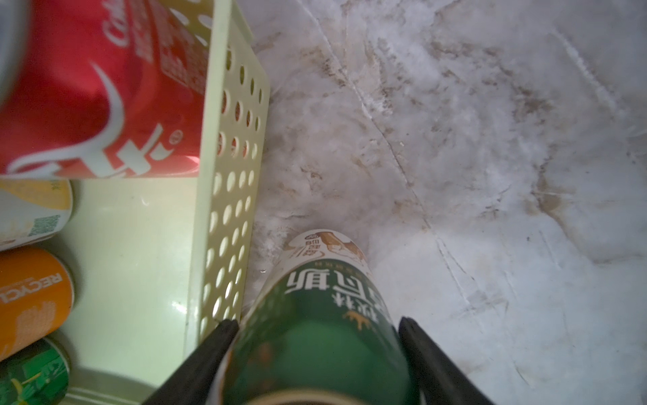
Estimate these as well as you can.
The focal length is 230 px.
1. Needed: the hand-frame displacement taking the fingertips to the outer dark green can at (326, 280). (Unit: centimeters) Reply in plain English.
I'd say 0.2 centimeters right, 2.8 centimeters up and 0.1 centimeters back.
